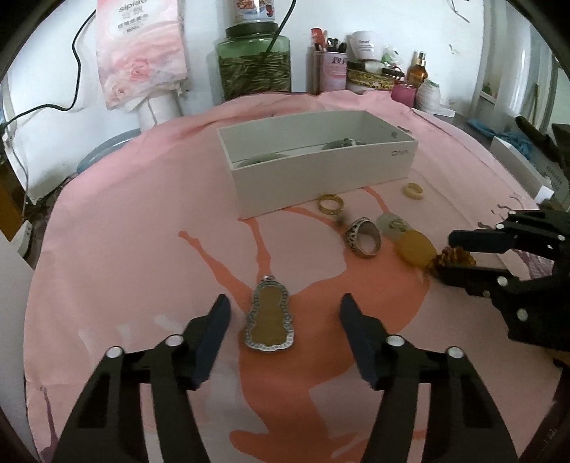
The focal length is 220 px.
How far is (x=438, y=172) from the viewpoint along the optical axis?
0.721 ft

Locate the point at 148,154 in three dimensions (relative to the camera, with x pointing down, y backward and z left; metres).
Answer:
(-0.123, -0.245, 0.192)

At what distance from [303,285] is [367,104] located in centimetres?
38.9

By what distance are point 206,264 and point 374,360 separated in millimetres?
122

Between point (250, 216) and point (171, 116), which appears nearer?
point (250, 216)

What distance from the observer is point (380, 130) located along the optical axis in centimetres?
22.1

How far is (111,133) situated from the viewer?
0.943 ft

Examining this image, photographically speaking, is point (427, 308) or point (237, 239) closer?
point (427, 308)

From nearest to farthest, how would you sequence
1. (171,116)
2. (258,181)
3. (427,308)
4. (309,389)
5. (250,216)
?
(309,389), (427,308), (258,181), (250,216), (171,116)

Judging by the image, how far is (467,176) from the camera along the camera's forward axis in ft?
0.722

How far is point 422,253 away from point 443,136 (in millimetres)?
342

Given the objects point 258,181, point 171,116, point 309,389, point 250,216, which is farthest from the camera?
point 171,116

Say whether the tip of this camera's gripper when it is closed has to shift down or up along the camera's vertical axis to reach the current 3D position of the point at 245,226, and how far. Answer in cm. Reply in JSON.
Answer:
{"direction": "up", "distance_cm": 4.7}

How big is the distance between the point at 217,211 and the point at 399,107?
1.365 ft

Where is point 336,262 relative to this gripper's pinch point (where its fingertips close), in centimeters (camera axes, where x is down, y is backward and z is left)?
(-2.1, -1.6, -3.5)

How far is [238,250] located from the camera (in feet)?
0.506

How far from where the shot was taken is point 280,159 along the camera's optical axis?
144mm

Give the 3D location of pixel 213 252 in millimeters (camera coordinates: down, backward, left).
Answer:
(8, -153, 52)

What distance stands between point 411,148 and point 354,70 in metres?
0.287

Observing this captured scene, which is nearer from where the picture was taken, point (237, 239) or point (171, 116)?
point (237, 239)

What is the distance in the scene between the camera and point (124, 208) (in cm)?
18.9

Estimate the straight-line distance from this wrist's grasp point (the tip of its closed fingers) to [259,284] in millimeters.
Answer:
18

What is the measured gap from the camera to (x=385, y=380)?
0.194ft

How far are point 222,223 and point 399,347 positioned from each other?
150 mm

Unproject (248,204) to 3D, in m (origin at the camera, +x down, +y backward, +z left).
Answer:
(-0.028, -0.164, 0.029)

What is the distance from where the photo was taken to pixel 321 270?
14.2 centimetres

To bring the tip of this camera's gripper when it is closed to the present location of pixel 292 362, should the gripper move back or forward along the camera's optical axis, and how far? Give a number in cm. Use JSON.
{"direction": "back", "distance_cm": 2.6}
